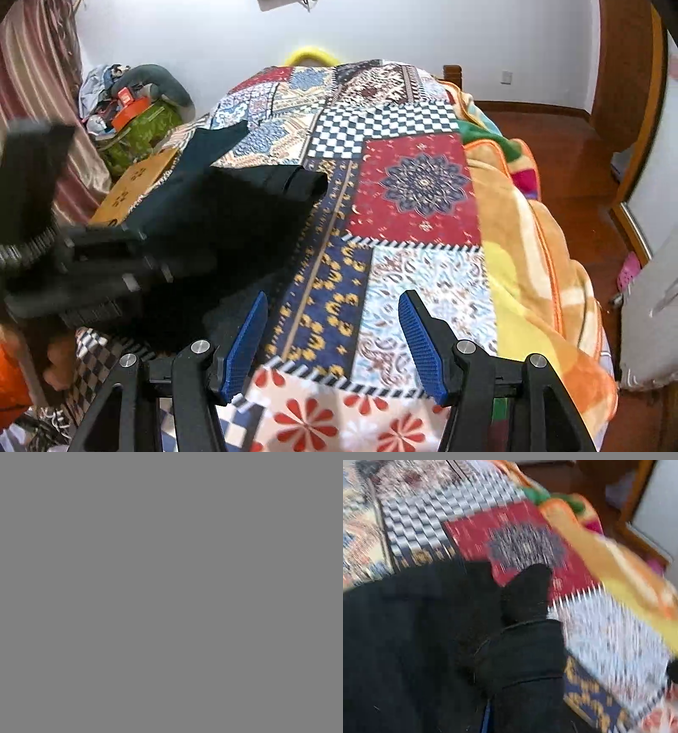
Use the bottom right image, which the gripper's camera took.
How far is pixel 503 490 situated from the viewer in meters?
0.433

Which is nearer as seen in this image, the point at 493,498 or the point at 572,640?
the point at 572,640

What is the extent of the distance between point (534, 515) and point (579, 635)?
0.230 metres

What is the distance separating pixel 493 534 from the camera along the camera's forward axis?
0.372 meters

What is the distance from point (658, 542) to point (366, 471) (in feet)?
4.344

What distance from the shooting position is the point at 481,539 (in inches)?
14.25

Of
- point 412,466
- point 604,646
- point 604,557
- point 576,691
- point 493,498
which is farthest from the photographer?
point 412,466

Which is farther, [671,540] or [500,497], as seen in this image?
[671,540]

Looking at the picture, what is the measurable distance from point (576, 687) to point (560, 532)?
265mm

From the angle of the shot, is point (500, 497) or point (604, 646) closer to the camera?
point (604, 646)

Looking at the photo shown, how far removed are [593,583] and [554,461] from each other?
2.115m

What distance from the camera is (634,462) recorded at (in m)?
1.570

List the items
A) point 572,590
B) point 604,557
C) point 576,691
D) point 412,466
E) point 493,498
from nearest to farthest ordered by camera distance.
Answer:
1. point 576,691
2. point 572,590
3. point 604,557
4. point 493,498
5. point 412,466

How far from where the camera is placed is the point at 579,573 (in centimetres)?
34.5

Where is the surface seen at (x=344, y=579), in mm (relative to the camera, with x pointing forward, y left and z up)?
(260, 200, 28)

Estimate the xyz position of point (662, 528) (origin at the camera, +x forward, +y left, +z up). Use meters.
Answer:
(1.119, -0.781, 0.385)

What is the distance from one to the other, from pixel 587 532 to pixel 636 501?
3.378ft

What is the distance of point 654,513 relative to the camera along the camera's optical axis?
1128 millimetres

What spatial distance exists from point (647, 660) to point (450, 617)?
8.37 inches

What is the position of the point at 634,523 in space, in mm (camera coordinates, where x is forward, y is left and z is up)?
(1262, -689, 430)

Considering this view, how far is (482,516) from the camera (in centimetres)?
39.2

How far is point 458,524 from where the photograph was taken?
0.378 m

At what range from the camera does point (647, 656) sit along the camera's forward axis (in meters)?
0.247
